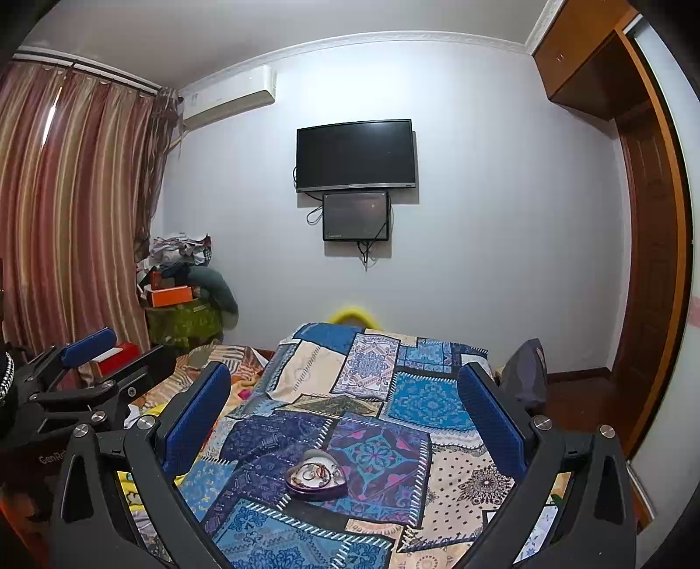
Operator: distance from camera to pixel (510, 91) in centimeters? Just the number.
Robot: 120
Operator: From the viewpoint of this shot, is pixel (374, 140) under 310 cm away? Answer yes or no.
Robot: Yes
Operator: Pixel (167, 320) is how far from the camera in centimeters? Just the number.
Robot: 154
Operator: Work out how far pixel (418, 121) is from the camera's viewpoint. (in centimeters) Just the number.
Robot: 142
